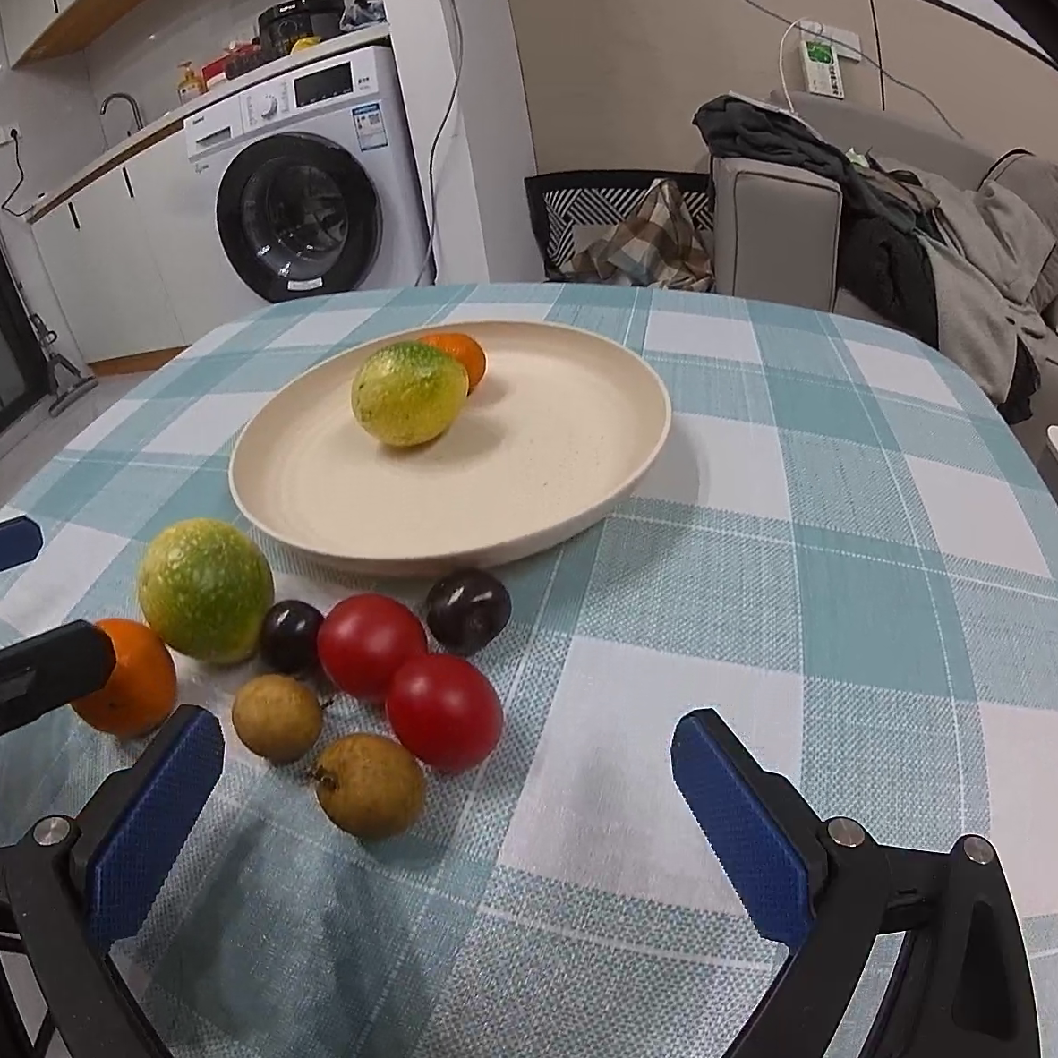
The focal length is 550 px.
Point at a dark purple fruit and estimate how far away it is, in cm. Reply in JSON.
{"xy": [467, 609], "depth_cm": 15.9}
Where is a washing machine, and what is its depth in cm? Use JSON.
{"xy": [298, 197], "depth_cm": 121.8}
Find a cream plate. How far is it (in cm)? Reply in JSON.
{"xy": [562, 427], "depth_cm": 24.5}
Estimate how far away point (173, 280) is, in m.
1.449
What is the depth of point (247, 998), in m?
0.102
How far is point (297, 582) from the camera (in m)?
0.209
